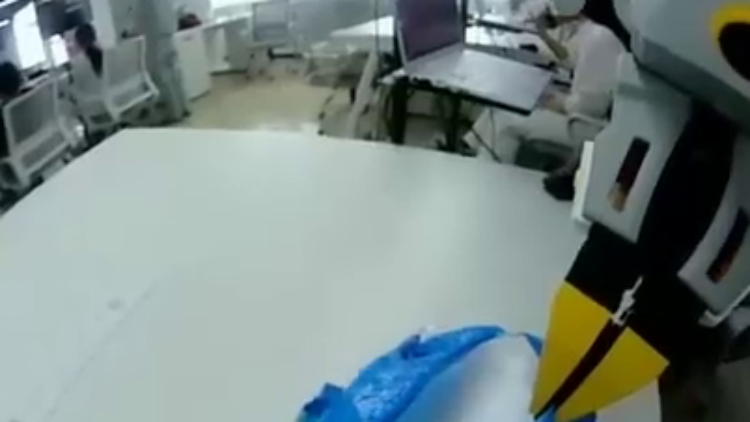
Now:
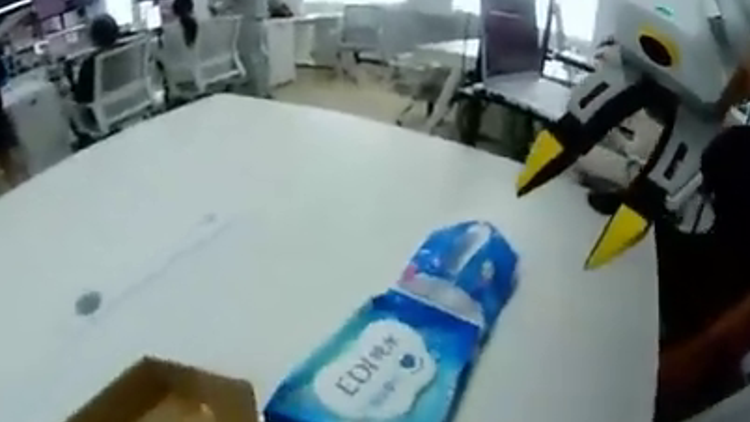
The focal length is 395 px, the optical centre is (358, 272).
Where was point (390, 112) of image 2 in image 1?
[312, 107]
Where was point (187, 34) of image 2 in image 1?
[94, 64]
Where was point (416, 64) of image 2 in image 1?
[332, 52]
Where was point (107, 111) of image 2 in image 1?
[24, 162]
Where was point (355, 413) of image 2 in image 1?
out of view
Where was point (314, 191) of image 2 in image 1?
[225, 242]
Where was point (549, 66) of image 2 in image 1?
[471, 33]
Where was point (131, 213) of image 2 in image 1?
[36, 308]
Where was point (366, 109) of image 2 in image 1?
[286, 111]
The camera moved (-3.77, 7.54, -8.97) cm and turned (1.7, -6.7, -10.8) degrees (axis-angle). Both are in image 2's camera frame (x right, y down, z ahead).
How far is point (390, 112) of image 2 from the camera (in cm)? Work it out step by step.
In image 1: (312, 107)
Lens distortion: too large to triangulate
Estimated depth ≈ 321.7 cm
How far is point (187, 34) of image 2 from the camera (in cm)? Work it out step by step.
In image 1: (94, 64)
Lens distortion: too large to triangulate
Estimated depth ≈ 233.0 cm
